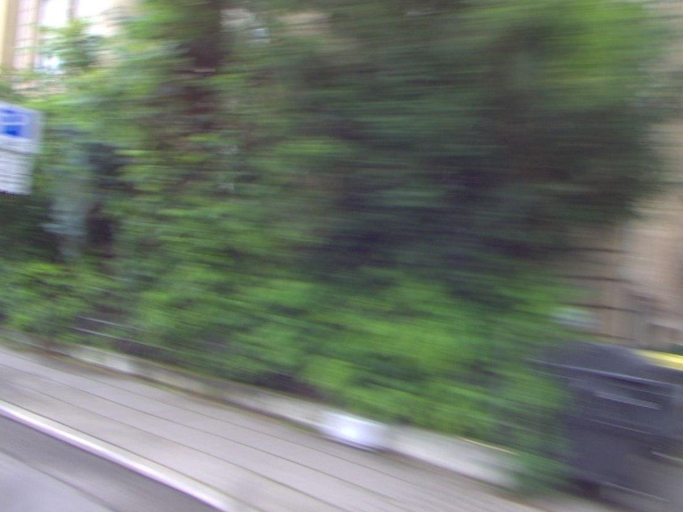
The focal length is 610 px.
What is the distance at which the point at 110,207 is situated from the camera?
9516 millimetres

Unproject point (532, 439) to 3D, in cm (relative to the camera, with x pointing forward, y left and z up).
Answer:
(594, -192, -176)

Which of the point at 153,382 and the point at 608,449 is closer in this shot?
the point at 608,449

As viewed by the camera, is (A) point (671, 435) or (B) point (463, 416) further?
(A) point (671, 435)

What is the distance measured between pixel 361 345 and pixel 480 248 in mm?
1636

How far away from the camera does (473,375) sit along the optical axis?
619 centimetres

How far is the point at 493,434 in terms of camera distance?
607 centimetres

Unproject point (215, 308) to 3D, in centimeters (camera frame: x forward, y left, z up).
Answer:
(811, 165, -67)

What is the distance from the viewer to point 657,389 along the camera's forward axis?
5.12 metres

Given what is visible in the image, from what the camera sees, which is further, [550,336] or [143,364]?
[143,364]

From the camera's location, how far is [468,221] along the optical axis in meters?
5.74

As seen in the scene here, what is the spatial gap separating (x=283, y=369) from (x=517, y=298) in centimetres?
296

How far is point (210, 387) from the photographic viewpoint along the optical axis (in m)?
7.95

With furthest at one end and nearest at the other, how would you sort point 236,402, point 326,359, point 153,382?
point 153,382 → point 236,402 → point 326,359

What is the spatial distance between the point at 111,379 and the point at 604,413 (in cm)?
674

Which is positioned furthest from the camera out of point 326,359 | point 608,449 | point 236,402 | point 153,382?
point 153,382

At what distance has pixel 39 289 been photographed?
11303 mm

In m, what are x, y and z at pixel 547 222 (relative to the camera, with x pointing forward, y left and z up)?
(6.11, -2.07, 0.32)

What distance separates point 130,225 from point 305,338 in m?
3.64

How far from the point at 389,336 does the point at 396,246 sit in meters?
0.96

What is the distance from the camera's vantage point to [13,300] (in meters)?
11.6

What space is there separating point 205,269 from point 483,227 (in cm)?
455

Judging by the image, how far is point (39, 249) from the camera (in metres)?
11.9
